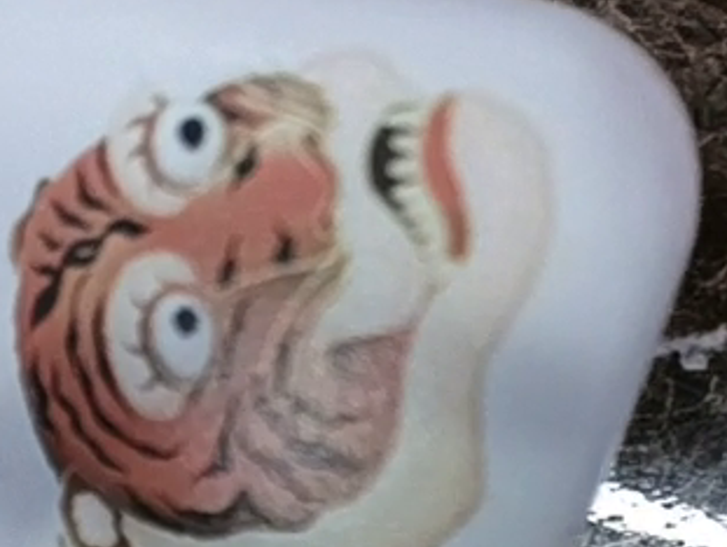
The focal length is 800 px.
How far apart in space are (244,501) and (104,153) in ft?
0.064

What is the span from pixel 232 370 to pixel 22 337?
0.015 m

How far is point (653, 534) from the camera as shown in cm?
12.7

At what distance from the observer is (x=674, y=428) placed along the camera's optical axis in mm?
123

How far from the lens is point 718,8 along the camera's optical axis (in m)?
0.107

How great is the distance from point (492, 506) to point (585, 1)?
97 mm

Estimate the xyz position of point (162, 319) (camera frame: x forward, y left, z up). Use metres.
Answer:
(0.040, 0.010, -0.002)

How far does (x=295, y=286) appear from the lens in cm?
3.7

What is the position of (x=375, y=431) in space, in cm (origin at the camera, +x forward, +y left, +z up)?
(3.7, -0.1, -0.7)

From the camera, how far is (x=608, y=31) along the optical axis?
0.034m

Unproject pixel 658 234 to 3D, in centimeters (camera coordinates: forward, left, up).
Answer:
(3.3, -1.2, 0.2)

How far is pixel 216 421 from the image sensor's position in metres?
0.040

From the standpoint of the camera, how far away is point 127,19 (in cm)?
3.8

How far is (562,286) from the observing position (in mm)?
33

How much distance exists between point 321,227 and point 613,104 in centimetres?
1.4

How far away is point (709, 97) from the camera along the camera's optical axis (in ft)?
0.362
